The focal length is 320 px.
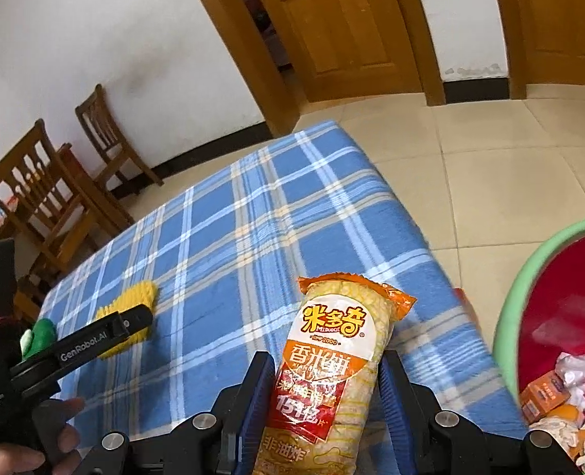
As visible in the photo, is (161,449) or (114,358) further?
(114,358)

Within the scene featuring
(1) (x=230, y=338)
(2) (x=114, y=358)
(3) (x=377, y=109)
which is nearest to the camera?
(1) (x=230, y=338)

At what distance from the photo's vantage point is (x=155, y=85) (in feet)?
5.54

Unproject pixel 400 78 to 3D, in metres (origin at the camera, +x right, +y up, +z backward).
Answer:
(0.573, 0.915, -1.569)

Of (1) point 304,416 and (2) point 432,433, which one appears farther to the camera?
(1) point 304,416

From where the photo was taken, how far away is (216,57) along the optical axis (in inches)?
59.67

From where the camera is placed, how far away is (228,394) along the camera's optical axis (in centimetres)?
8.7

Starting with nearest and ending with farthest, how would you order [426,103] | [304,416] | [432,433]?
1. [432,433]
2. [304,416]
3. [426,103]

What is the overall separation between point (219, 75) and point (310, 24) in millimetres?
597

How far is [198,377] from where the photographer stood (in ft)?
0.61

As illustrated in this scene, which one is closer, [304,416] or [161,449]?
[161,449]

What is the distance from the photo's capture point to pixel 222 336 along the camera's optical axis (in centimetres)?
19.9

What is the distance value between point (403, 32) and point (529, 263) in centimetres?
165.0

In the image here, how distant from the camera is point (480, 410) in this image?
0.339 ft

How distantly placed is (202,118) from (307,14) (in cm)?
88.6

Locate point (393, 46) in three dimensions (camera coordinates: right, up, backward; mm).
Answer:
(501, 1058, -1439)

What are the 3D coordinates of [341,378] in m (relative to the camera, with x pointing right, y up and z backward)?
(0.016, -0.047, -0.098)

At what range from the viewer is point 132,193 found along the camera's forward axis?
7.937ft

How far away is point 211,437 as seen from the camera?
0.07 metres

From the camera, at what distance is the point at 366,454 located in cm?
11.3

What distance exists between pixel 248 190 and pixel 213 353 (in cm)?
17.7

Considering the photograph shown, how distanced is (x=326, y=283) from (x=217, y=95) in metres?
1.85

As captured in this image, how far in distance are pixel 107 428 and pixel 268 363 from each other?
0.19 metres
